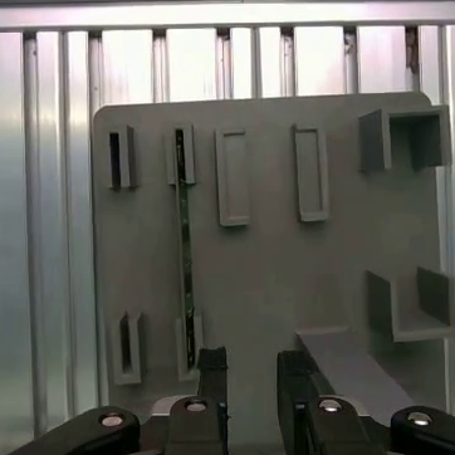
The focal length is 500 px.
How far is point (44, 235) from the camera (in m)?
0.30
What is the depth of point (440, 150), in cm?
26.9
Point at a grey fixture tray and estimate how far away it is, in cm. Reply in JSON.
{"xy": [301, 205], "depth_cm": 29.3}
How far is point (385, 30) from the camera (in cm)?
31.2
